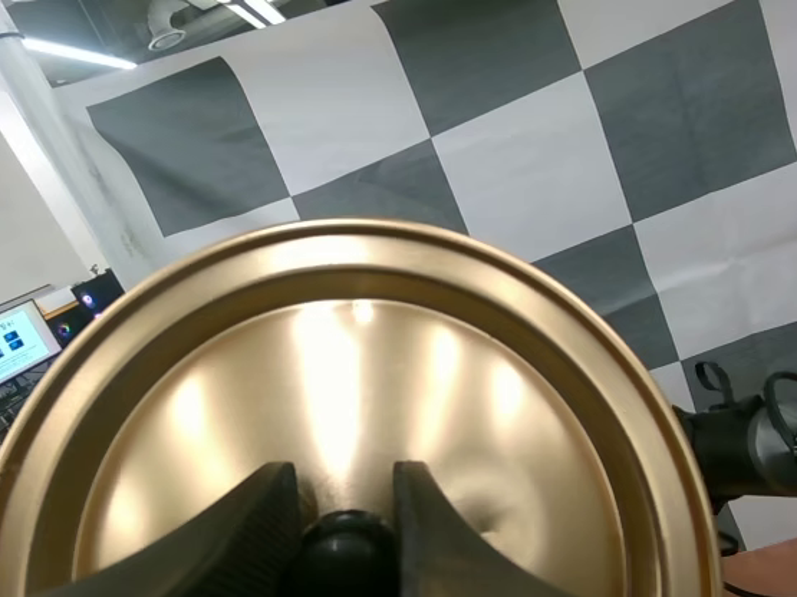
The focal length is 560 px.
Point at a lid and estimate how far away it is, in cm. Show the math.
Pixel: (336, 348)
Edge pixels: (29, 402), (695, 471)
Apparent span = sqrt((695 - 29)^2 + (471 - 402)^2) = 670 px
Actual span: about 16.2 cm
Distance from the camera = focal length * actual span / apparent span = 560 * 16.2 / 670 = 13.5 cm
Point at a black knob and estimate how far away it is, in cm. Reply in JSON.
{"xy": [341, 584], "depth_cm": 11.2}
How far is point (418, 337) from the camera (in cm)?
14.9
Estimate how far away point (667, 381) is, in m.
0.602
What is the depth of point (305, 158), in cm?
58.0
